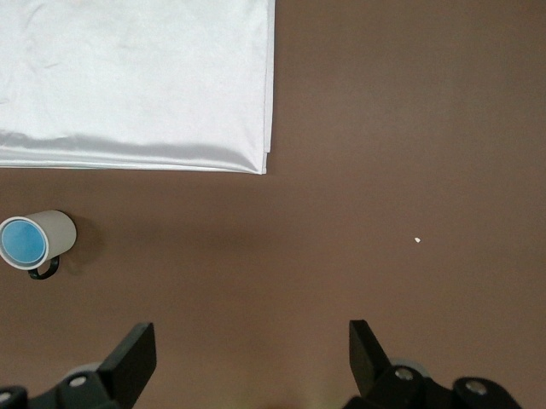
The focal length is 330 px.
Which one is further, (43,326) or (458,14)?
(43,326)

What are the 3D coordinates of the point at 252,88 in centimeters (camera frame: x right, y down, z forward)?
(-3.8, -20.2, 56.5)

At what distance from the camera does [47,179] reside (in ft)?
2.048

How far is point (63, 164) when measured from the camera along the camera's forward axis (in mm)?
614

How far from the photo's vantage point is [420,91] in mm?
551

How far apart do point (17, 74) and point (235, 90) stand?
0.400m

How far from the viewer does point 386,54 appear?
545 millimetres

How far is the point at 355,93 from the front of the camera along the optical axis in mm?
559

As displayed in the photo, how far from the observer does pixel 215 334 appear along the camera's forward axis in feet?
2.141

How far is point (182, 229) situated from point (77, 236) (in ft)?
0.704

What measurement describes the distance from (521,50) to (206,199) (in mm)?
583

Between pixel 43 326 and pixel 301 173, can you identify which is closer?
pixel 301 173

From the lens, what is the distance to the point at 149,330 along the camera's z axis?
0.148 meters

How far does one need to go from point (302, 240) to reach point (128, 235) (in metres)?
0.333

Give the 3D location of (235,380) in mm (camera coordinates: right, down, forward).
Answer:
(-81, 355, 666)

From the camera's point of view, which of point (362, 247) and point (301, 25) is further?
point (362, 247)

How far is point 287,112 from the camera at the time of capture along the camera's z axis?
1.879ft

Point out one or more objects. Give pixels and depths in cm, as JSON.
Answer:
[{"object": "blue cup", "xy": [23, 241], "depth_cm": 56.3}, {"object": "white mug", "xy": [59, 233], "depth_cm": 58.6}]
